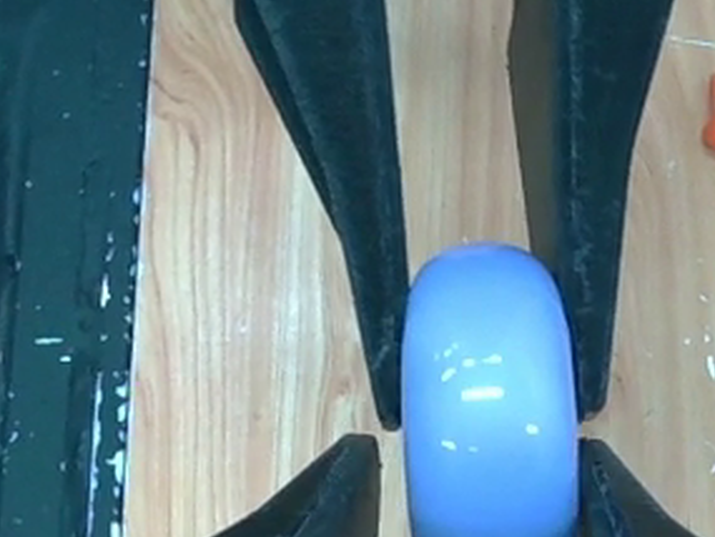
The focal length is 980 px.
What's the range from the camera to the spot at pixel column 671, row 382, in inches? 13.7 in
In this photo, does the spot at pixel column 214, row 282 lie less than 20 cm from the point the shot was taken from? No
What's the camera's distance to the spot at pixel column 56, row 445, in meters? 0.352 m
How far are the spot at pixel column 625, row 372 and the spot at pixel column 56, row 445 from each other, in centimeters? 20.3 cm
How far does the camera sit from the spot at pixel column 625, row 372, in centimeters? 35.1 cm
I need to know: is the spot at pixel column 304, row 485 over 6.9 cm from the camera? Yes
